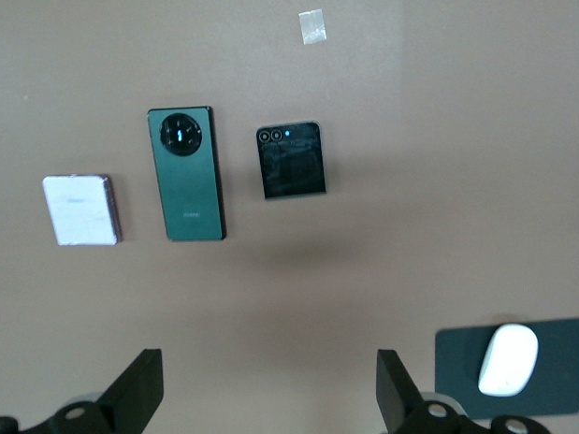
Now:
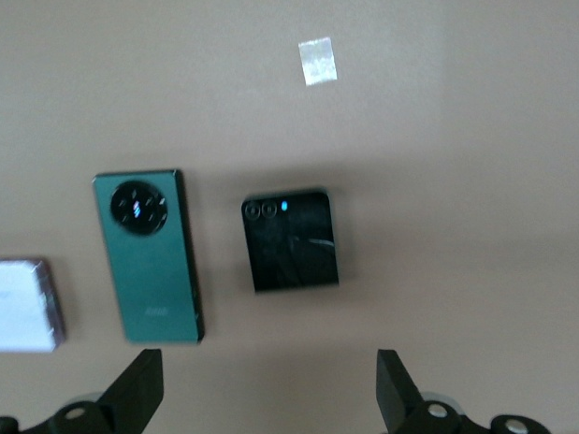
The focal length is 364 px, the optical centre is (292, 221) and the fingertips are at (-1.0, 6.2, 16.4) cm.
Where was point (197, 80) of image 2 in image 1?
[225, 39]
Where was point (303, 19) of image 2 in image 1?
out of view
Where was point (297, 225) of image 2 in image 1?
[296, 147]
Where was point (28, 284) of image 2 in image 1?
[98, 193]
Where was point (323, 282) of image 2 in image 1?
[314, 191]
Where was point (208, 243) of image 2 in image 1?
[230, 163]
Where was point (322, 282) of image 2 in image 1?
[313, 190]
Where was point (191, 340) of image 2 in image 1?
[216, 239]
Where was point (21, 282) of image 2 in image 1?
[93, 191]
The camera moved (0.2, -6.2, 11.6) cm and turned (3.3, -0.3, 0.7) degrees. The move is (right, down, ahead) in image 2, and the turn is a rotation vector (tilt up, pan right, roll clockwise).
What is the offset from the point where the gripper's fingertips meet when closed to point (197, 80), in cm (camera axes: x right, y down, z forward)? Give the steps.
In image 1: (225, 39)
Lens distortion: small
Corrected for the turn = (225, 39) rotated by (-3.3, 0.3, -0.7) degrees = (227, 65)
Parallax in x = 227 - 197 = 30 px
Pixels from centre = 227 - 292 = -65 px
Depth = (focal length × move right - pixels from centre × move ahead) / parallax = (364 × 0.2 - (-65) × 11.6) / 30 = (72.8 - (-754)) / 30 = 826.8 / 30 = 27.6 cm
Right of the camera = (x - centre x) × depth / focal length = (197 - 292) × 27.6 / 364 = -7.2 cm
Down from the camera = (y - centre y) × depth / focal length = (80 - 221) × 27.6 / 364 = -10.7 cm
From the fingertips = (right, down, depth) - fingertips = (-7.2, -10.7, 27.6) - (-1.0, 6.2, 16.4) = (-6.2, -16.9, 11.2) cm
Would closing now pinch that exact spot? no
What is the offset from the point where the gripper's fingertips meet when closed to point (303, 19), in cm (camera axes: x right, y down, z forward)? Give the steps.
In image 1: out of view, so can't triangulate
Estimated depth ≈ 26.4 cm
Right of the camera = (x - centre x) × depth / focal length = (303 - 292) × 26.4 / 364 = 0.8 cm
Down from the camera = (y - centre y) × depth / focal length = (19 - 221) × 26.4 / 364 = -14.7 cm
From the fingertips = (right, down, depth) - fingertips = (0.8, -14.7, 26.4) - (-1.0, 6.2, 16.4) = (1.8, -20.9, 10.0) cm
Would closing now pinch that exact spot? no
